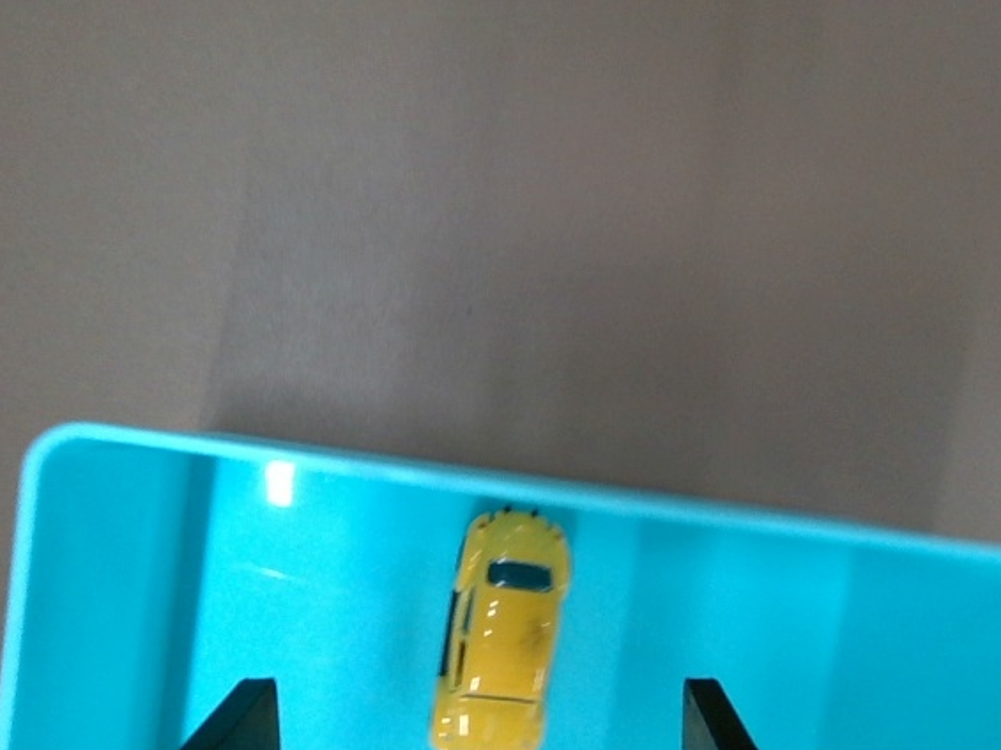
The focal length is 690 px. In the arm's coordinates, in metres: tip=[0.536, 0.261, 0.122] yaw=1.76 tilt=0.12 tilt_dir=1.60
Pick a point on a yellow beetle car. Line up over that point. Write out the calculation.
Yellow beetle car: at (513, 566)
Spot straight below the gripper: (468, 568)
Gap right in the picture ≈ 0.017 m
Gap up in the picture ≈ 0.003 m
Picture right, in the arm's axes = (cos(yaw), sin(yaw)) = (cos(1.76), sin(1.76)) = (-0.188, 0.982)
Picture up, in the arm's axes = (-sin(yaw), cos(yaw)) = (-0.982, -0.188)
Move = gap right × picture right + gap up × picture up = 0.017 × (-0.188, 0.982) + 0.003 × (-0.982, -0.188) = (-0.006, 0.016) m
Goal = tip + move = (0.536, 0.261) + (-0.006, 0.016) = (0.530, 0.277) m
Length of the move = √((-0.006)² + 0.016²) = 0.017 m
Lined up to begin with (within 0.02 m)? 0.017 < 0.02, so yes
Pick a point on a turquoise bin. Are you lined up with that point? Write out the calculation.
Turquoise bin: at (188, 565)
Spot straight below the gripper: (468, 568)
Gap right in the picture ≈ -0.112 m
Gap up in the picture ≈ -0.002 m
Picture right, in the arm's axes = (cos(yaw), sin(yaw)) = (cos(1.76), sin(1.76)) = (-0.188, 0.982)
Picture up, in the arm's axes = (-sin(yaw), cos(yaw)) = (-0.982, -0.188)
Move = gap right × picture right + gap up × picture up = -0.112 × (-0.188, 0.982) + (-0.002) × (-0.982, -0.188) = (0.023, -0.110) m
Goal = tip + move = (0.536, 0.261) + (0.023, -0.110) = (0.559, 0.151) m
Length of the move = √(0.023² + (-0.110)²) = 0.112 m
Lined up (within 0.02 m)? 0.112 ≥ 0.02, so no
